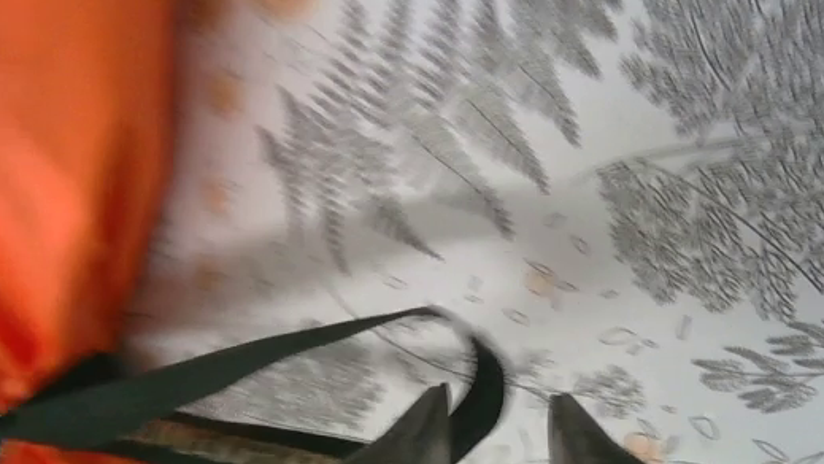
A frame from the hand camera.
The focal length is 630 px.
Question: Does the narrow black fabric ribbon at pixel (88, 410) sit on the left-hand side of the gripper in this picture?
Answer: Yes.

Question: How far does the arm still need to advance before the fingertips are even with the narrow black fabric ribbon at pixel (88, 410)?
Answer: 56 mm.

